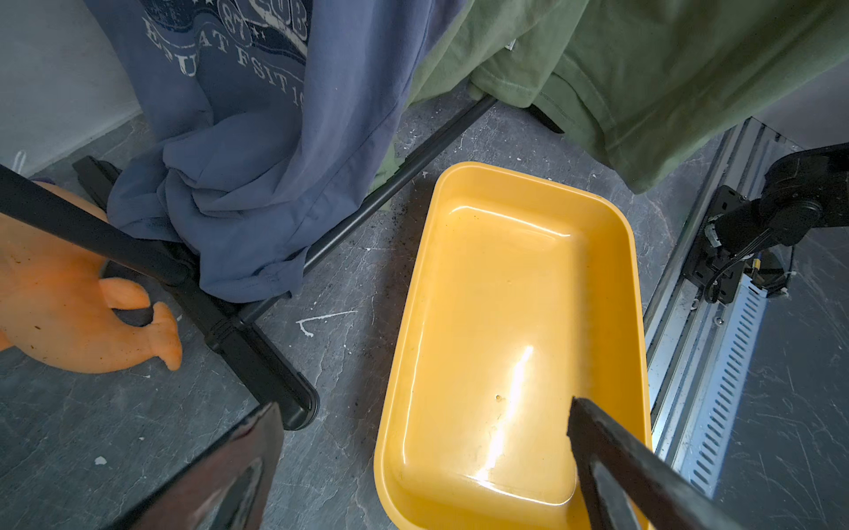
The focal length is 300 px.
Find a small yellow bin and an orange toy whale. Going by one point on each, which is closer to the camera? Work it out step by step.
Small yellow bin: at (523, 321), depth ≈ 37.0 cm
Orange toy whale: at (98, 346), depth ≈ 27.2 cm
Comparison: 27.2 < 37.0
Closer to the camera: orange toy whale
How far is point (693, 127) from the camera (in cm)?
32.6
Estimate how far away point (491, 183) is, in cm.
37.9
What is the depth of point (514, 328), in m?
0.37
